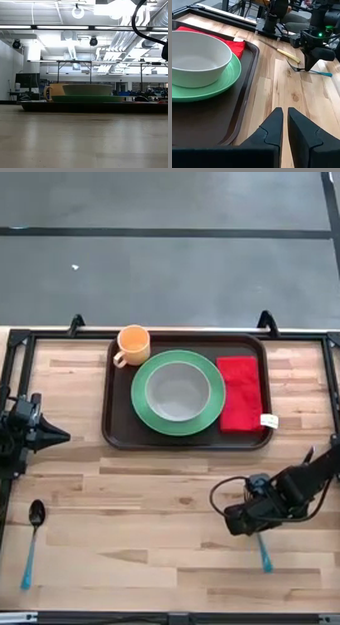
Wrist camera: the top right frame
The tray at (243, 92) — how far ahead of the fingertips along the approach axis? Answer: approximately 0.255 metres
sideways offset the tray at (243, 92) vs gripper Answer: 0.080 metres left
